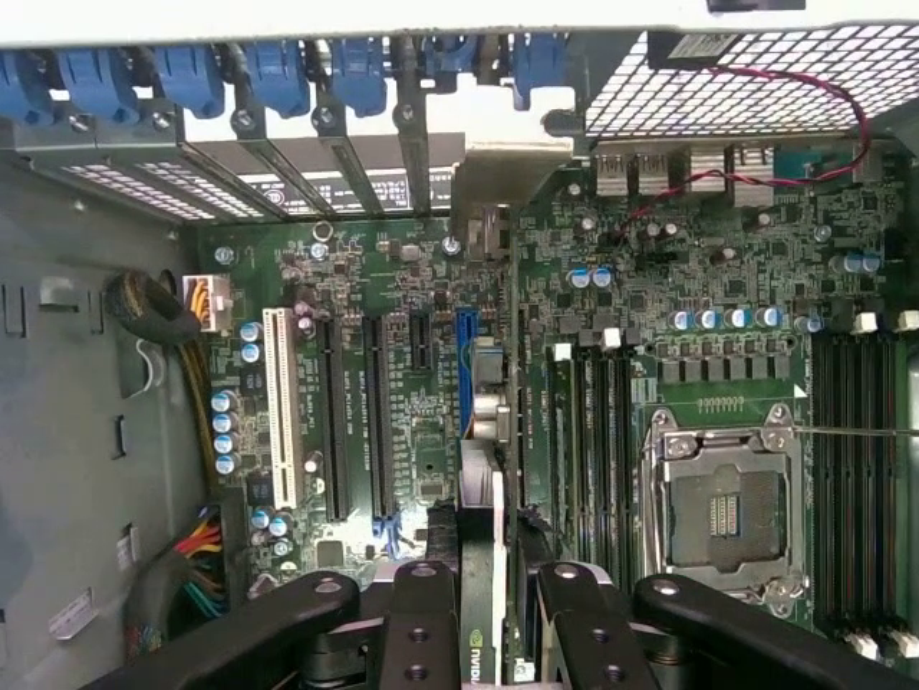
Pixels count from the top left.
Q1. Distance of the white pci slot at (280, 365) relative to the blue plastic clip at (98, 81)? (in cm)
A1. 13.3cm

